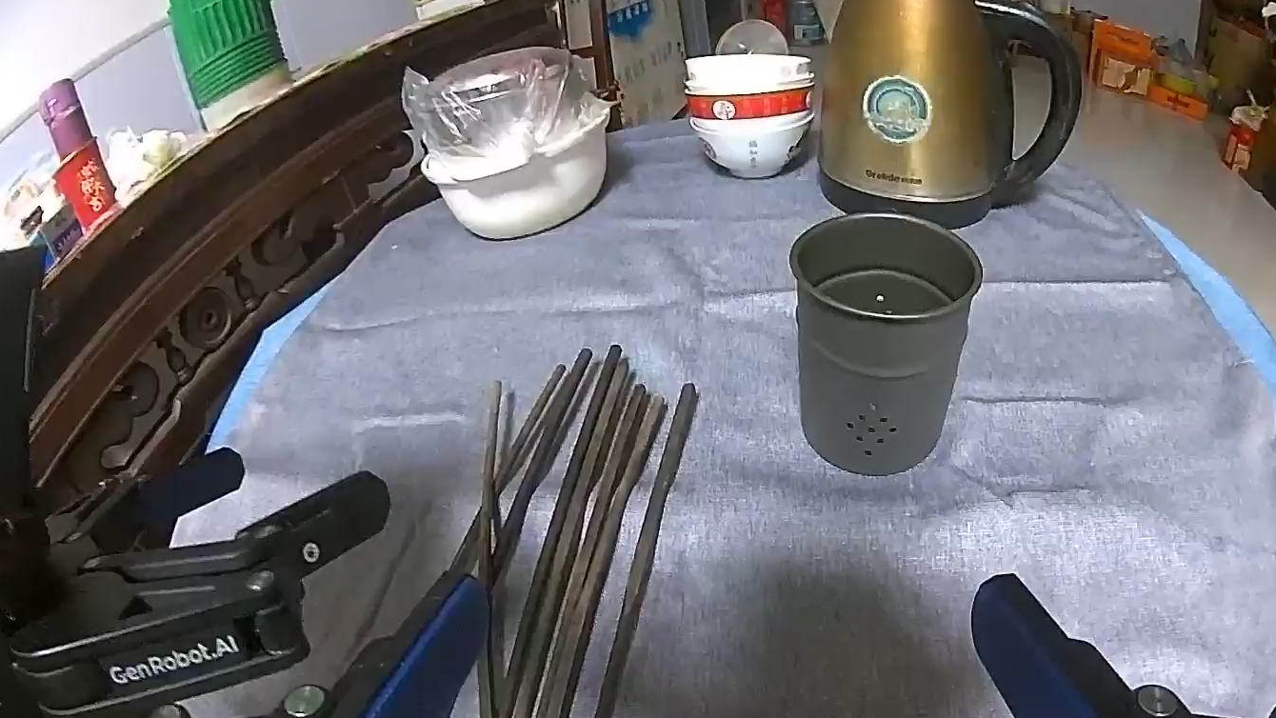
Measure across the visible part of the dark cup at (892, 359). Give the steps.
Physical span ≈ 12.1 cm
Edges: (882, 213), (900, 470)
Span in the image = √((900 - 882)² + (470 - 213)²) = 258 px
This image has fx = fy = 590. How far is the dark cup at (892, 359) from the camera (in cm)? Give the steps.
Depth = focal length · physical span / span in the image = 590 · 12.1 / 258 = 27.7 cm
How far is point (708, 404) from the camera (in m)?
0.320
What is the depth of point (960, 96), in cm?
35.8
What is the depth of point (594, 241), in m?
0.464
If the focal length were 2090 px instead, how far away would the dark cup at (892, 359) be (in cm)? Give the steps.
Depth = focal length · physical span / span in the image = 2090 · 12.1 / 258 = 98.0 cm
